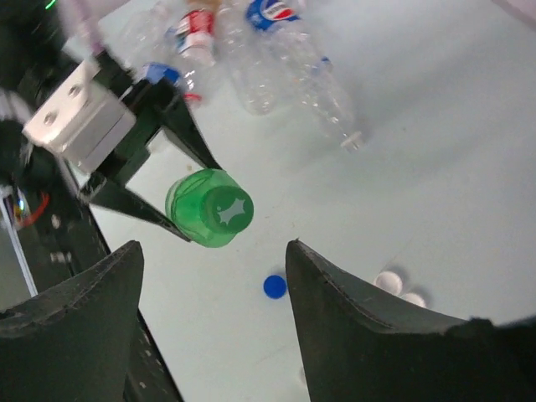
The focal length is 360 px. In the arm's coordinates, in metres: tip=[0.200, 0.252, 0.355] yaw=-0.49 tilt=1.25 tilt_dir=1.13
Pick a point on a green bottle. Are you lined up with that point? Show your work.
Green bottle: pixel (208, 203)
Where the gripper would land if it went straight down: (261, 309)
Offset right in the image ~ -0.014 m
Offset up in the image ~ 0.040 m
Image right, in the arm's axes = (cos(yaw), sin(yaw)) = (cos(-0.49), sin(-0.49)) = (0.882, -0.471)
Image up, in the arm's axes = (-sin(yaw), cos(yaw)) = (0.471, 0.882)
Move = offset right * image right + offset up * image up = -0.014 * (0.882, -0.471) + 0.040 * (0.471, 0.882) = (0.006, 0.042) m
Target = tip + move = (0.200, 0.252) + (0.006, 0.042) = (0.206, 0.294) m
Distance to move = sqrt(0.006**2 + 0.042**2) = 0.042 m
Lined up (within 0.02 m)? 0.042 >= 0.02, so no
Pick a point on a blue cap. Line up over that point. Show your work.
Blue cap: pixel (275, 284)
Where the gripper would land if it went straight down: (261, 309)
Offset right in the image ~ 0.019 m
Offset up in the image ~ 0.030 m
Image right, in the arm's axes = (cos(yaw), sin(yaw)) = (cos(-0.49), sin(-0.49)) = (0.882, -0.471)
Image up, in the arm's axes = (-sin(yaw), cos(yaw)) = (0.471, 0.882)
Move = offset right * image right + offset up * image up = 0.019 * (0.882, -0.471) + 0.030 * (0.471, 0.882) = (0.031, 0.018) m
Target = tip + move = (0.200, 0.252) + (0.031, 0.018) = (0.231, 0.270) m
Distance to move = sqrt(0.031**2 + 0.018**2) = 0.036 m
Already lined up (within 0.02 m)? 0.036 >= 0.02, so no
